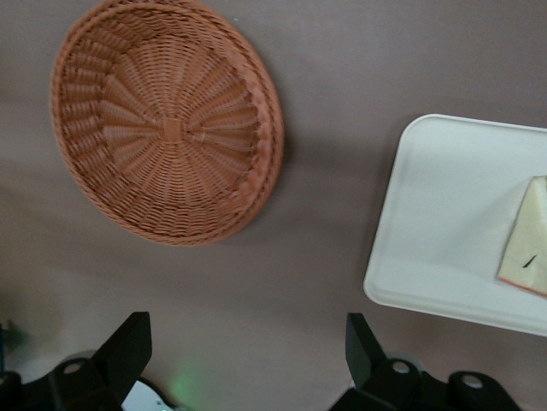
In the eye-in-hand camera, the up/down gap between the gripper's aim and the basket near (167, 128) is 111 millimeters up.
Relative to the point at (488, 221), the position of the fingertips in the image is lower.
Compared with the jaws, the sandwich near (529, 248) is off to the right.
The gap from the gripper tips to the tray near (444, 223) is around 352 millimeters.
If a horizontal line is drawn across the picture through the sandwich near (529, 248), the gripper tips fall below it.
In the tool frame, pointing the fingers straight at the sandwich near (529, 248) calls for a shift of 325 millimeters right and 35 millimeters down.
